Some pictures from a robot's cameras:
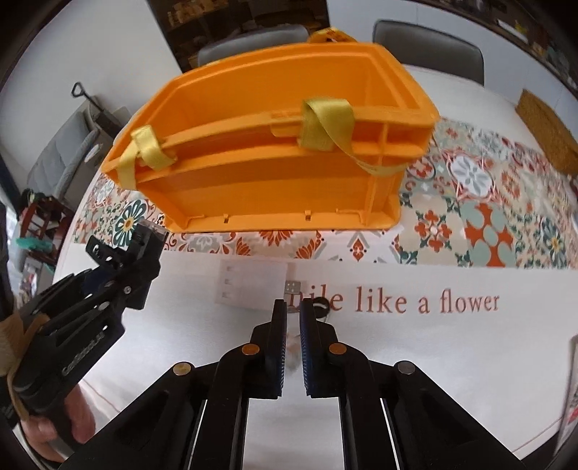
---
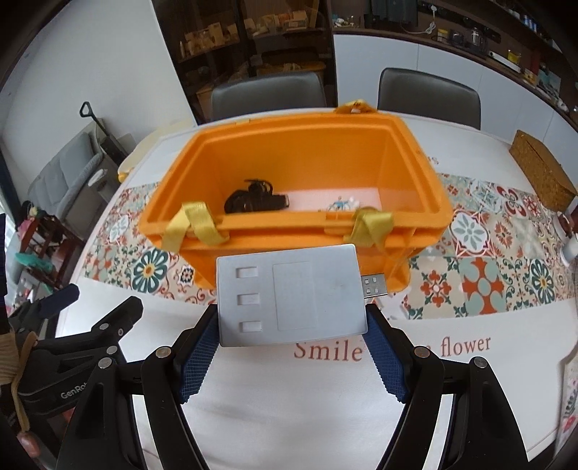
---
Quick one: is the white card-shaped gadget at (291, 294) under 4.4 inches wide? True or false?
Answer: True
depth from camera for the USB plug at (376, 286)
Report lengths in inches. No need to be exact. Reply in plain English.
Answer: Along the camera's viewing axis, the USB plug at (376, 286) is 5 inches out.
